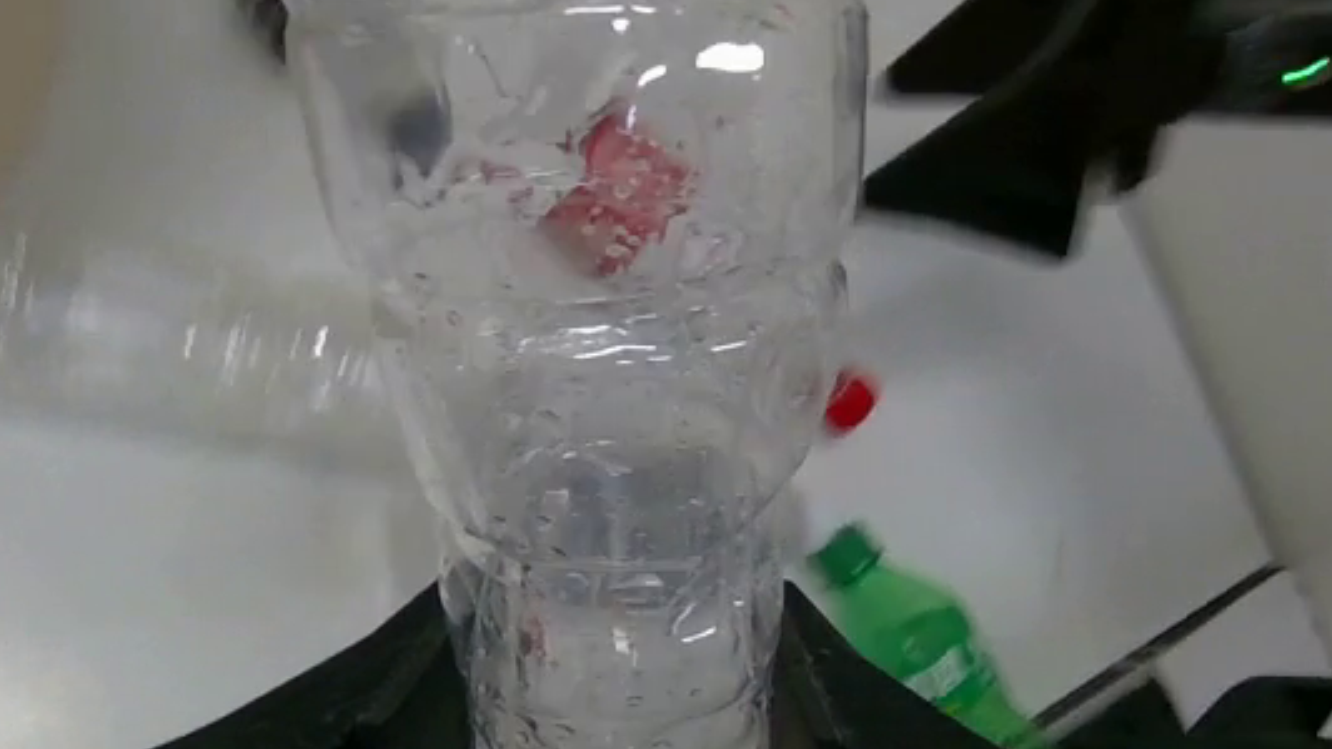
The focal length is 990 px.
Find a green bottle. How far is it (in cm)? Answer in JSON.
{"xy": [907, 625], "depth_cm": 46.9}
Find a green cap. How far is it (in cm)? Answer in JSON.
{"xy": [852, 552], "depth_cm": 48.1}
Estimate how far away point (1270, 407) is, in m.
0.70
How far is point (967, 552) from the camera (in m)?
0.57
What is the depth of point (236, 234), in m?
0.41
